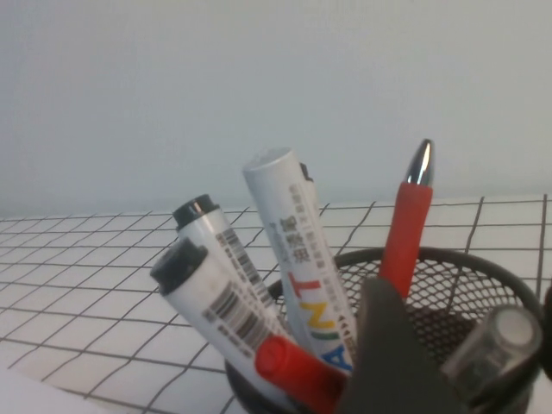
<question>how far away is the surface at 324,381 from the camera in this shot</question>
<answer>From the lens, the surface at 324,381 is about 4.6 in away.</answer>
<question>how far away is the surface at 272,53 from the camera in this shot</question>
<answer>From the lens, the surface at 272,53 is about 19.4 in away.</answer>
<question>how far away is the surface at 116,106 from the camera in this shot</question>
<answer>From the lens, the surface at 116,106 is about 23.6 in away.</answer>
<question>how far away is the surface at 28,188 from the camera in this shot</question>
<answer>From the lens, the surface at 28,188 is about 28.7 in away.</answer>
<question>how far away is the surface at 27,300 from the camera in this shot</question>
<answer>From the lens, the surface at 27,300 is about 19.2 in away.</answer>
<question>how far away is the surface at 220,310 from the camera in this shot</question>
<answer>From the lens, the surface at 220,310 is about 5.0 in away.</answer>
